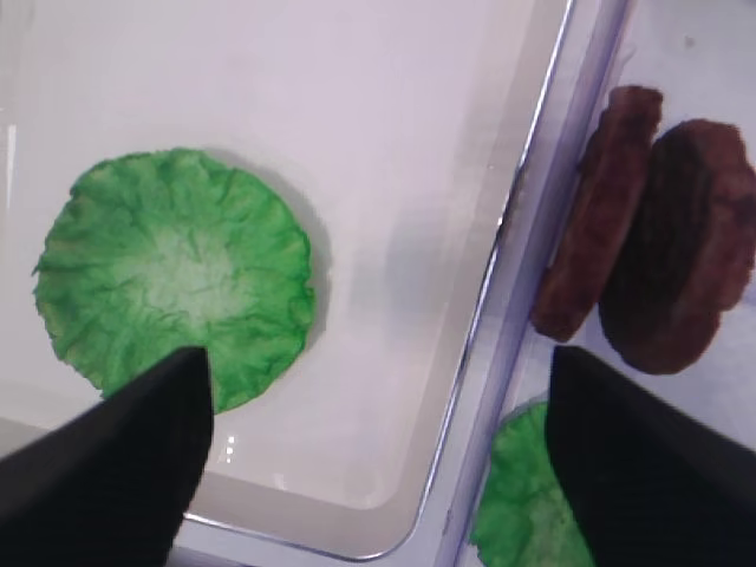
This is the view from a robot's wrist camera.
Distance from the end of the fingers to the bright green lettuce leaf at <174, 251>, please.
around 6.5 inches

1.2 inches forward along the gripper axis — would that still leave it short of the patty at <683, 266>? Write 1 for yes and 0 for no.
1

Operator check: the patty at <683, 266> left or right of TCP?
right

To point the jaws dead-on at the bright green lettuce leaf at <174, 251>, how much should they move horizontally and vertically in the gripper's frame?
left by 3.6 inches; down by 0.8 inches

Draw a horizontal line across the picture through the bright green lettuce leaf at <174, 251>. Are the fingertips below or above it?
below

